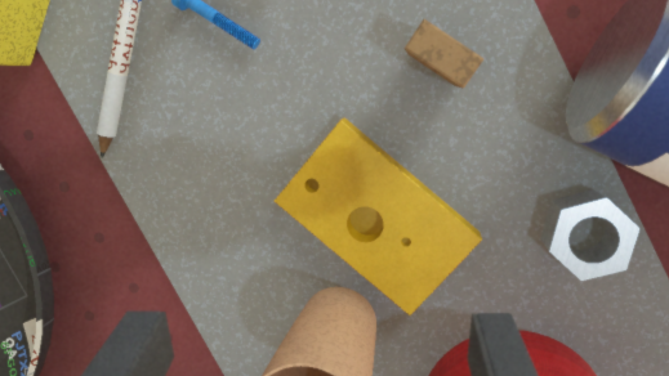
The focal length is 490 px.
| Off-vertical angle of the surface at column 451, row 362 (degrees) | 0 |
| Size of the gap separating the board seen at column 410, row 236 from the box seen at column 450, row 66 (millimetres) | 40 |
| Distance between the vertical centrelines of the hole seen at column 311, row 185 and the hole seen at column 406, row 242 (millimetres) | 49 |
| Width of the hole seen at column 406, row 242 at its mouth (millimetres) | 4 |
